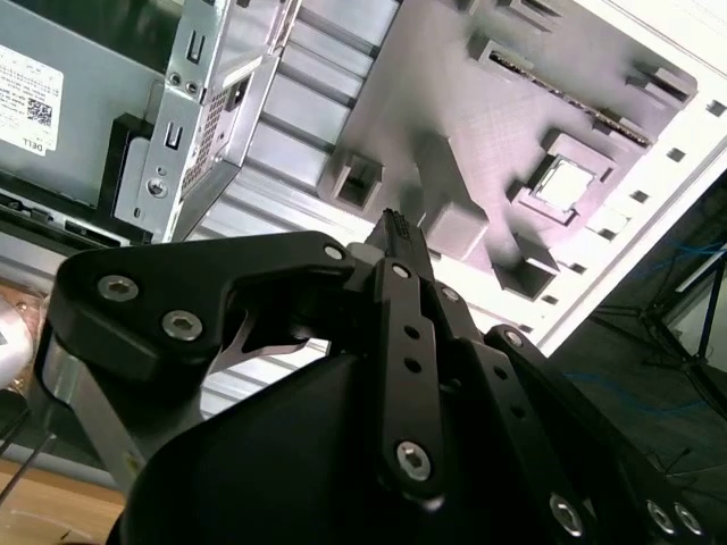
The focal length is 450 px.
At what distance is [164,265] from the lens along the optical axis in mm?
87

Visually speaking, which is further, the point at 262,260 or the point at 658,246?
the point at 658,246

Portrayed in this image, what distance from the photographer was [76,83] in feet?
0.627

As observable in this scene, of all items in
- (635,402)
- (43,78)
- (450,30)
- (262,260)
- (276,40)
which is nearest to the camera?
(262,260)

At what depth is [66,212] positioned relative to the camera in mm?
214

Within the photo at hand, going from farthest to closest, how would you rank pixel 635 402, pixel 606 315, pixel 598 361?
pixel 635 402
pixel 598 361
pixel 606 315

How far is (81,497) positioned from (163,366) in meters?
1.003

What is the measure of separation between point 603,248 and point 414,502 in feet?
1.330

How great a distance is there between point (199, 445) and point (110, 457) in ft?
0.075

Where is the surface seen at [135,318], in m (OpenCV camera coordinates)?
(-0.037, 0.008, 0.073)

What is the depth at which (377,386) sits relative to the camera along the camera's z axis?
0.078 meters

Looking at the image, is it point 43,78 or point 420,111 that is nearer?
point 43,78

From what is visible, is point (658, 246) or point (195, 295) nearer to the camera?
point (195, 295)

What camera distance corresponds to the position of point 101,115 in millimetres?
198

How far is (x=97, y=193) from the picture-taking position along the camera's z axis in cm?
21.7

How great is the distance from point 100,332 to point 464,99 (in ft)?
1.047

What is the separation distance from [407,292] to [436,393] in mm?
35

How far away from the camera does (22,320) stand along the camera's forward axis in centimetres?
45.1

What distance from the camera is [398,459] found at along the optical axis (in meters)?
0.066

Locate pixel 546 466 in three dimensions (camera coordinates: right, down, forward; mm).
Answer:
(31, 33, 75)

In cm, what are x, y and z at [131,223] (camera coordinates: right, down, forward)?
(-11.0, -2.2, 21.2)

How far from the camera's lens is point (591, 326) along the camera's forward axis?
1.480 metres

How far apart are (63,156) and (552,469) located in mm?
234
